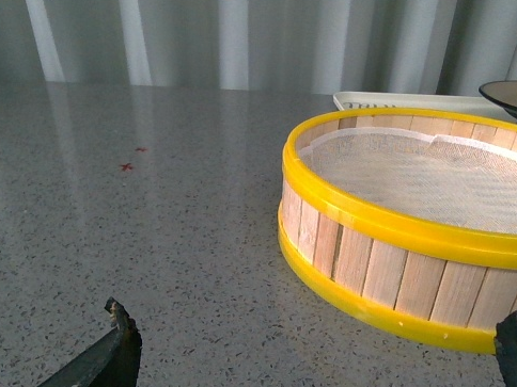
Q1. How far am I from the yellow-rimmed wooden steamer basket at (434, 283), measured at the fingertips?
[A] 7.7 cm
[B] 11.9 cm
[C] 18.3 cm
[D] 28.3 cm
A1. [B] 11.9 cm

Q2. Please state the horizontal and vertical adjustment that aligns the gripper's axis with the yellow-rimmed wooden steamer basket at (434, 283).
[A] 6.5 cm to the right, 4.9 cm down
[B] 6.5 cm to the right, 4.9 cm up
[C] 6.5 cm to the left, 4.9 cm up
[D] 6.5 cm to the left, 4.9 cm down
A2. [A] 6.5 cm to the right, 4.9 cm down

